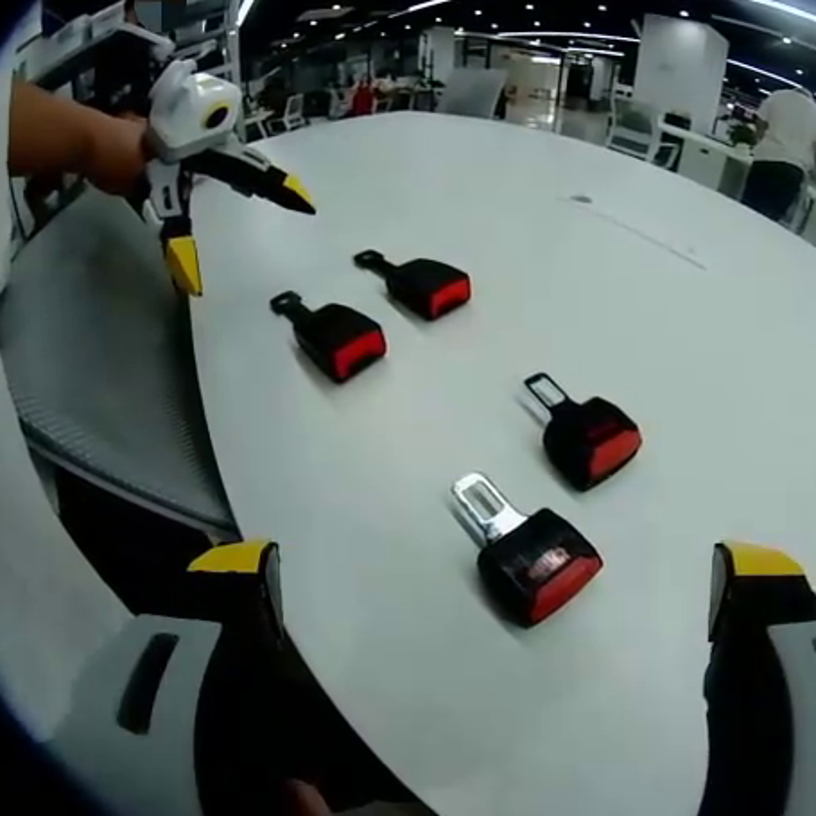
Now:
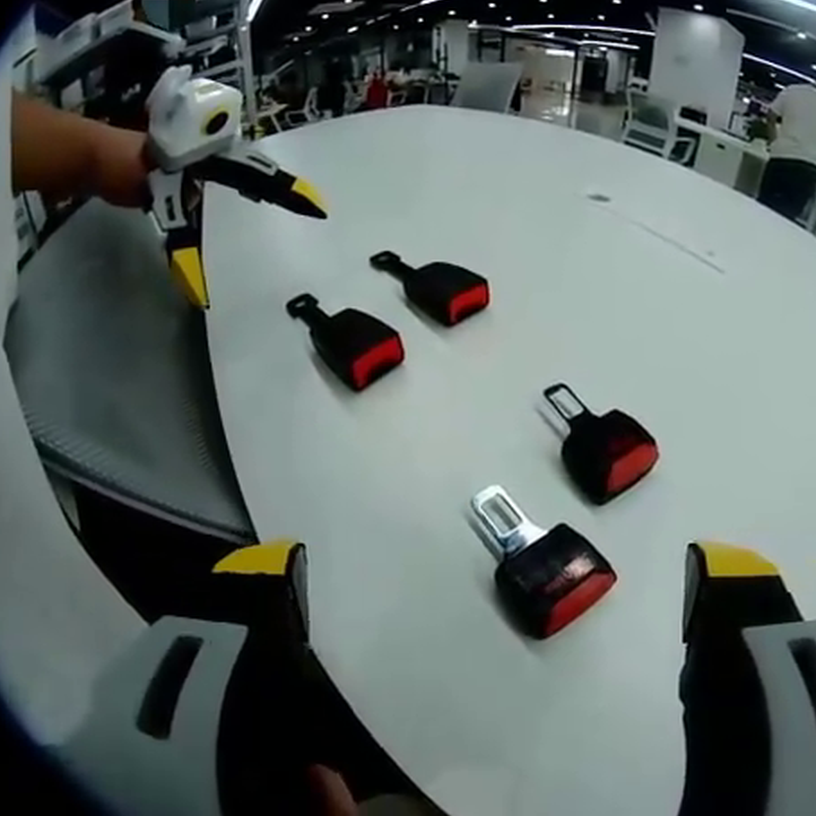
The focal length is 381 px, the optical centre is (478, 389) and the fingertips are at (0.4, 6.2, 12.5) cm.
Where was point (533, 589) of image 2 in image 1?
[517, 575]
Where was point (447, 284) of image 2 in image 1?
[429, 279]
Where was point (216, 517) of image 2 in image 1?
[197, 507]
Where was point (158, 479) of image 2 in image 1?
[141, 467]
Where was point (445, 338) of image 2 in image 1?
[426, 331]
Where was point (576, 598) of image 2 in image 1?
[561, 583]
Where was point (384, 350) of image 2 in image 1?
[366, 343]
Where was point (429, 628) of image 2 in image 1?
[411, 618]
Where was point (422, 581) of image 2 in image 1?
[403, 570]
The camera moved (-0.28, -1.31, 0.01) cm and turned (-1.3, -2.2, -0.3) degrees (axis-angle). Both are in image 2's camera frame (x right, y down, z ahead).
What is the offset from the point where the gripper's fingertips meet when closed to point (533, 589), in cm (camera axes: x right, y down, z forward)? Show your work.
In image 1: (517, 575)
Lens distortion: too large to triangulate
Depth by eye ≈ 16.4 cm
Right of the camera ≈ 2.6 cm
Down from the camera ≈ 9.6 cm
From the fingertips = (right, down, depth) − fingertips = (2.6, 9.6, 16.4) − (0.4, 6.2, 12.5) = (2.2, 3.4, 3.9) cm
Between the fingers? no
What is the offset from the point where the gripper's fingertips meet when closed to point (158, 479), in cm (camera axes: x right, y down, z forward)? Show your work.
In image 1: (141, 467)
Lens distortion: too large to triangulate
Depth by eye ≈ 17.4 cm
Right of the camera ≈ -20.4 cm
Down from the camera ≈ 5.8 cm
From the fingertips = (right, down, depth) − fingertips = (-20.4, 5.8, 17.4) − (0.4, 6.2, 12.5) = (-20.8, -0.4, 4.9) cm
Between the fingers? no
